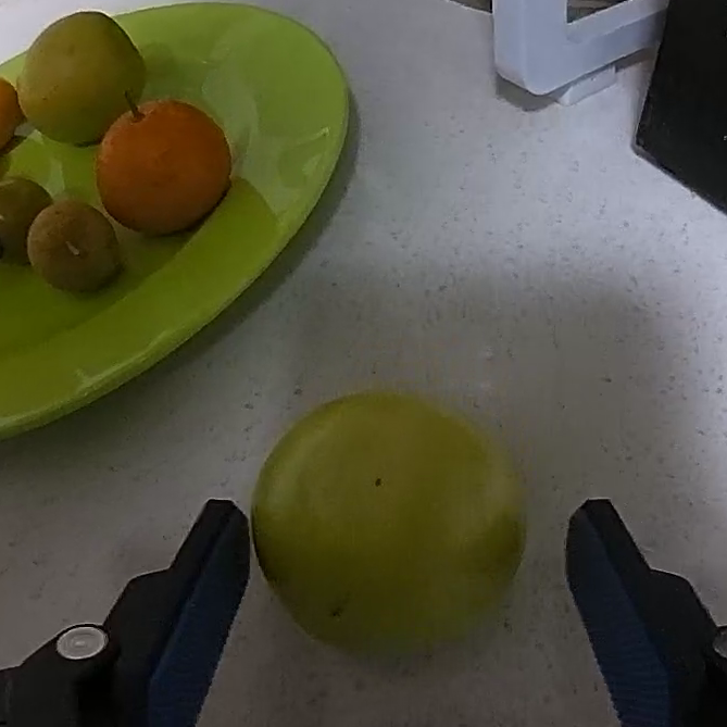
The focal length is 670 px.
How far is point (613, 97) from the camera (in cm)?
22.5
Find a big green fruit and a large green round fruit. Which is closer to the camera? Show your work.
Big green fruit: pixel (80, 76), depth ~ 19.9 cm
Large green round fruit: pixel (388, 513), depth ~ 9.7 cm
Depths: 9.7 < 19.9
Closer to the camera: large green round fruit
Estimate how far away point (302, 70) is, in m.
0.22
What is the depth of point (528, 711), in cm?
11.3
